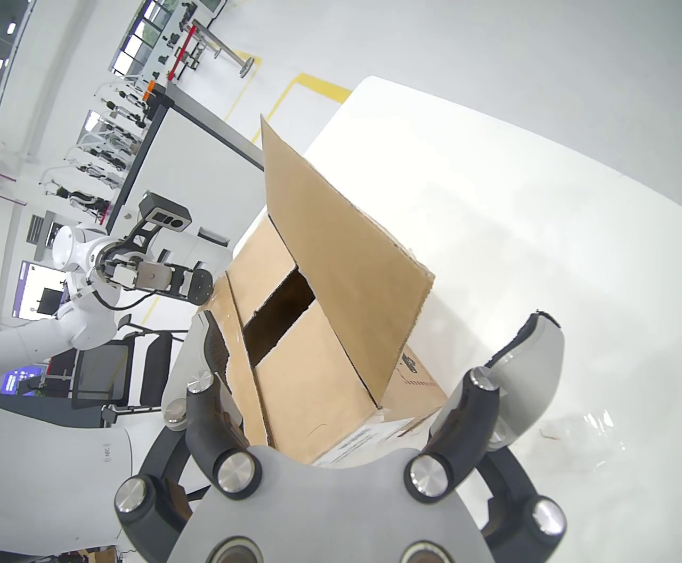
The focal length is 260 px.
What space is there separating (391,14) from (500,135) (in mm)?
2054

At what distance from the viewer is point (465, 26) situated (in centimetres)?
116.9

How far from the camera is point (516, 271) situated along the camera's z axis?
287mm

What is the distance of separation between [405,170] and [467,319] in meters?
0.270

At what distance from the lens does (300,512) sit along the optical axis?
51 mm

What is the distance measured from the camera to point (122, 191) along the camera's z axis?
0.812 metres

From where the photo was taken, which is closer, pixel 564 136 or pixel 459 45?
pixel 564 136

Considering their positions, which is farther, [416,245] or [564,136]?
[564,136]

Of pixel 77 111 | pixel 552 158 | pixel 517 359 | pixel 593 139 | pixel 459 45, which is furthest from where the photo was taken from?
pixel 77 111

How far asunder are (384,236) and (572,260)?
0.271m

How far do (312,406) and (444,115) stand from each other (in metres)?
0.473

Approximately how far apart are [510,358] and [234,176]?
3.415ft

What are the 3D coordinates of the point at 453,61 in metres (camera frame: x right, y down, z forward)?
(0.584, -1.117, 1.171)

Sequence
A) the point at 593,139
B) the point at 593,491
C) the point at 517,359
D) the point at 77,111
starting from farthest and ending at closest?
1. the point at 77,111
2. the point at 593,139
3. the point at 593,491
4. the point at 517,359

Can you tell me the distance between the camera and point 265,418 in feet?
0.815

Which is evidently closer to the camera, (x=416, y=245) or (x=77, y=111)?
(x=416, y=245)

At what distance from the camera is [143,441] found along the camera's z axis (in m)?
0.489

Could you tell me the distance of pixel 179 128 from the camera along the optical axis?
76.3 centimetres

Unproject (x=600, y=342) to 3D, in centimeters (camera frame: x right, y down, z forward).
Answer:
(24.8, 5.2, 22.5)

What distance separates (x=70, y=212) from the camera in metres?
4.045

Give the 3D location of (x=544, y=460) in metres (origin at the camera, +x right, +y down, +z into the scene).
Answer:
(0.198, 0.164, 0.230)

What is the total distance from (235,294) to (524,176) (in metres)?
0.410

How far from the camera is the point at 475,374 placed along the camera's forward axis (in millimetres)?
74
